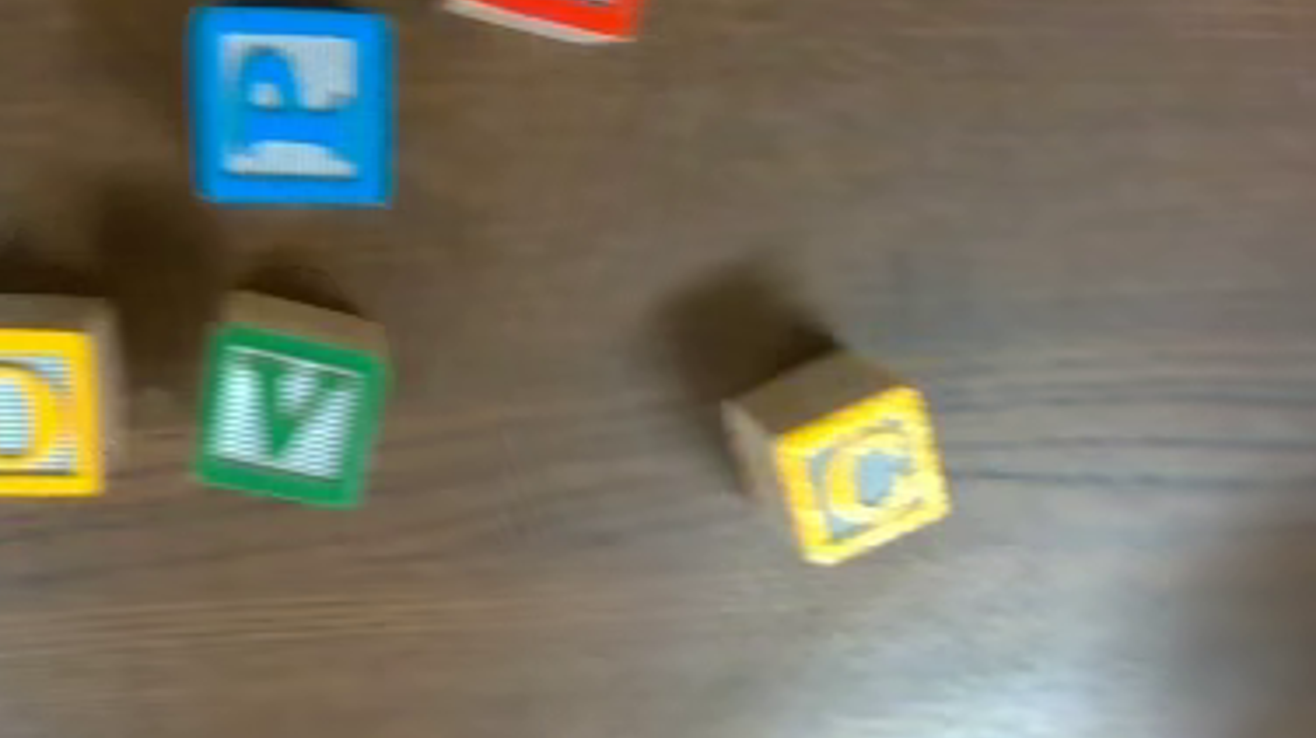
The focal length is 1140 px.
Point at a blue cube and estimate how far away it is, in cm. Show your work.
Location: (292, 68)
Edge pixels: (194, 106), (390, 106)
Apparent span = 390 − 194 = 196 px
True span ≈ 3.2 cm
Distance = focal length × true span ÷ apparent span = 1140 × 3.2 ÷ 196 = 18.6 cm
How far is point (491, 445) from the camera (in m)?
0.243
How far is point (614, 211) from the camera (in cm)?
22.8
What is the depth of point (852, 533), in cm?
23.2
